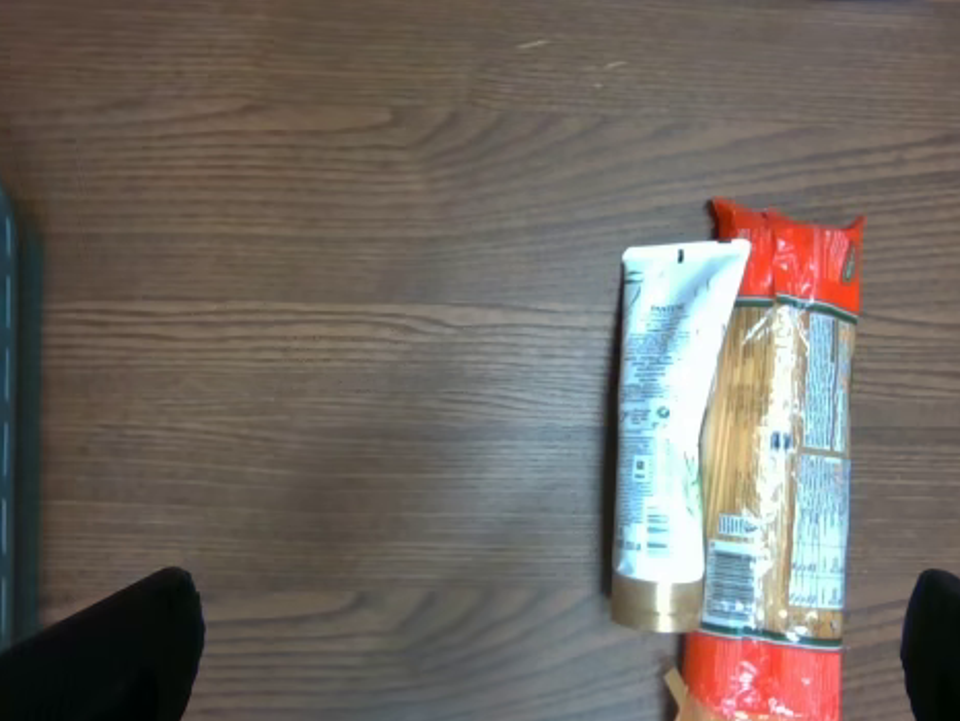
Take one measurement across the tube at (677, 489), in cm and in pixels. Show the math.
Physical size ≈ 21.0 cm
Opposite edges: (672, 632), (686, 243)
Apparent size = √((686 − 672)² + (632 − 243)²) = 389 px
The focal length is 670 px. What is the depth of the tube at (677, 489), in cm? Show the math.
Depth = focal length × physical size / apparent size = 670 × 21.0 / 389 = 36.2 cm
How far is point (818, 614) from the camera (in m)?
0.35
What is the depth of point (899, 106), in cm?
43.5
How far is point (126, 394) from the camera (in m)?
0.37
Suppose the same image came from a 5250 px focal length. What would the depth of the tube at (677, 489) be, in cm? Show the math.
Depth = focal length × physical size / apparent size = 5250 × 21.0 / 389 = 283.4 cm
